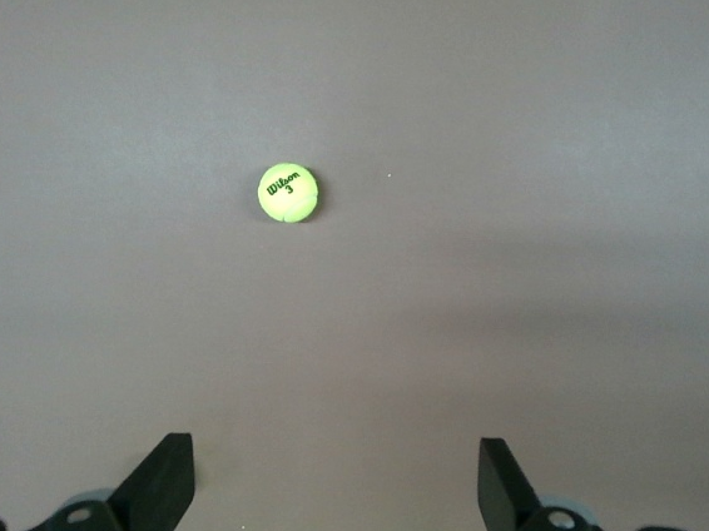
Identify the one closer to the camera: the surface at x=70, y=510 or the surface at x=589, y=36.
1: the surface at x=70, y=510
2: the surface at x=589, y=36
1: the surface at x=70, y=510
I'm checking: the single tennis ball @ x=289, y=193 further than 9 inches from the camera?
1: Yes
2: No
1: Yes
Please report the distance between the lens and the surface at x=88, y=4.
1: 7 inches
2: 10 inches
3: 16 inches
4: 23 inches
4: 23 inches
What depth would a depth sensor at the camera report for the surface at x=322, y=163?
1: 40 inches
2: 24 inches
2: 24 inches
distance camera the surface at x=336, y=177
1: 45 inches
2: 24 inches
3: 13 inches
4: 84 inches
2: 24 inches
Estimate the true distance between the single tennis ball @ x=289, y=193 and the surface at x=322, y=163.
1: 3 inches
2: 6 inches
1: 3 inches
